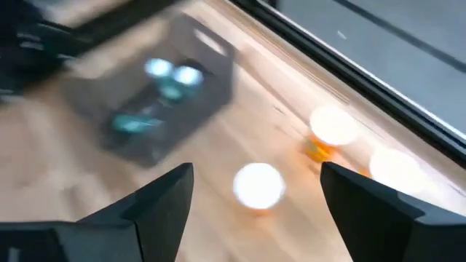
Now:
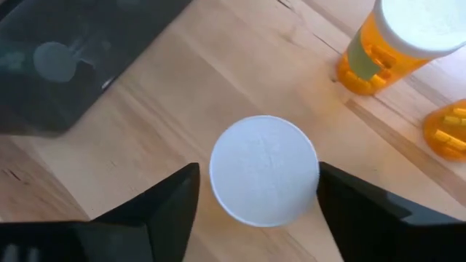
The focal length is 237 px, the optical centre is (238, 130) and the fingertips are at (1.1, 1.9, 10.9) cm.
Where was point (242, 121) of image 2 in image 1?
[251, 165]
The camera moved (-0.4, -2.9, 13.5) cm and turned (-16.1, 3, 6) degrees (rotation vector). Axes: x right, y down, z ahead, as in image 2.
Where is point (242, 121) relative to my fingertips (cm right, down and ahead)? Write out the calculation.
Same point in image 1: (251, 165)
Lens distortion: small
Corrected for the turn = (251, 165) rotated by (16.1, -3, -6) degrees = (239, 97)
Disparity in y = 97 - 121 = -24 px
Pixels from centre = 97 - 130 = -33 px
Depth = (focal length · move down - pixels from centre · move ahead) / disparity = (237 · (-2.9) - (-33) · 13.5) / (-24) = (-687.3 - (-445.5)) / (-24) = -241.8 / (-24) = 10.1 cm
Right of the camera = (x - centre x) · depth / focal length = (242 - 238) · 10.1 / 237 = 0.2 cm
Down from the camera = (y - centre y) · depth / focal length = (121 - 130) · 10.1 / 237 = -0.4 cm
Offset = (right, down, depth) - fingertips = (0.2, -0.4, 10.1) - (1.1, 1.9, 10.9) = (-0.9, -2.3, -0.8) cm
Is that point where the fingertips would close? no
